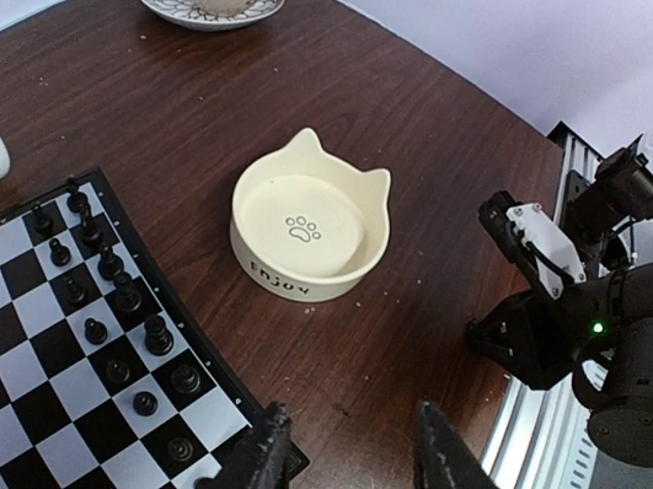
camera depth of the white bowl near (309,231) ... 343mm
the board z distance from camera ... 183mm
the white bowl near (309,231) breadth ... 126mm
